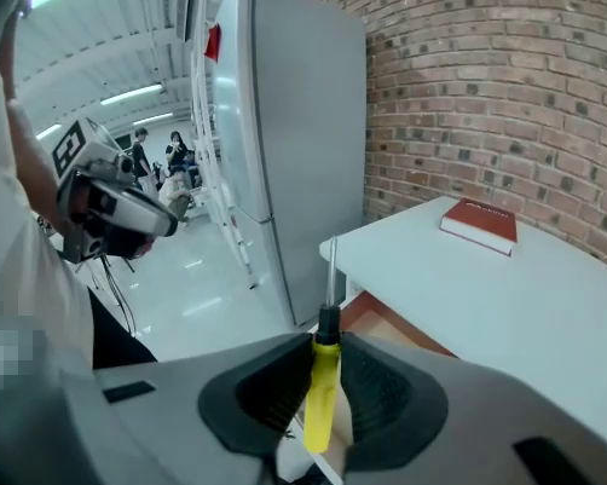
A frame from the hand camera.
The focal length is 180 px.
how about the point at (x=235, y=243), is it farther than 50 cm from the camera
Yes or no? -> yes
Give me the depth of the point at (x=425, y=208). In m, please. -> 0.475 m
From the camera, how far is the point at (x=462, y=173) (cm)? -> 49.4 cm
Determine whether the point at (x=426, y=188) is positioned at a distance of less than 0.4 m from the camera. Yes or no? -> no
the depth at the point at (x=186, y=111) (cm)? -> 393.4 cm
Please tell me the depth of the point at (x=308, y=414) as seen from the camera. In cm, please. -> 10.2 cm
